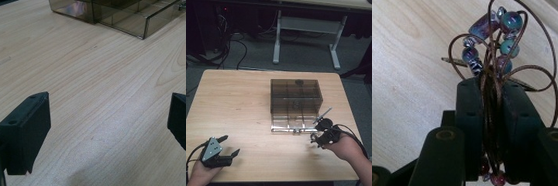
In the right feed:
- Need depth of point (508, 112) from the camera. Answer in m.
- roughly 0.082 metres
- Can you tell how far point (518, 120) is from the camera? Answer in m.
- roughly 0.076 metres
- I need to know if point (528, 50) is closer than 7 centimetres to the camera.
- no
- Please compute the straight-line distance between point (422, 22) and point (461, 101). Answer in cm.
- roughly 9.5 centimetres
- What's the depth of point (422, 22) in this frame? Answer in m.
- roughly 0.161 metres
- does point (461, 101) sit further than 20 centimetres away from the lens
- no
